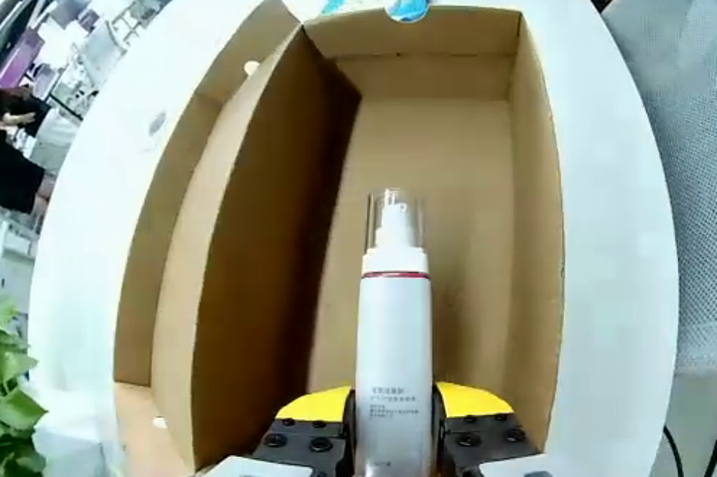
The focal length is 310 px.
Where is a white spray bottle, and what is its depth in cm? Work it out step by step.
Position in the image: (393, 328)
Endpoints: (357, 337), (431, 336)
Apparent size = √((431 - 357)² + (337 - 336)²) = 74 px
True size ≈ 2.7 cm
Distance from the camera = focal length · true size / apparent size = 310 · 2.7 / 74 = 11.3 cm
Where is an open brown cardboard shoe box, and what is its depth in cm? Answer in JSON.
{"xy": [471, 184], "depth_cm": 20.8}
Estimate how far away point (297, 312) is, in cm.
20.0
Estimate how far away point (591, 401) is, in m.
0.160
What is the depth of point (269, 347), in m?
0.171
